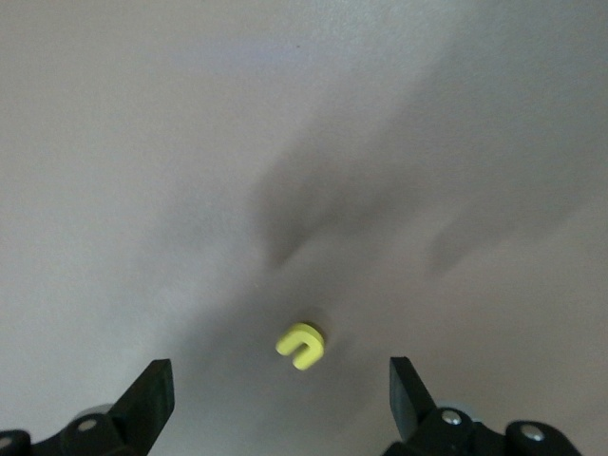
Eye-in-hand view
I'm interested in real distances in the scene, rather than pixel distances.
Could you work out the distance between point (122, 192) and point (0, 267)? 10.1 cm
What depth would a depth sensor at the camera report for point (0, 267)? 22.8 cm
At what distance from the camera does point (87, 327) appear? 23.8 cm
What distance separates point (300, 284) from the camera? 21.6 cm
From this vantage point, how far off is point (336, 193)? 19.6 cm
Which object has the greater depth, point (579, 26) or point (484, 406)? Point (484, 406)
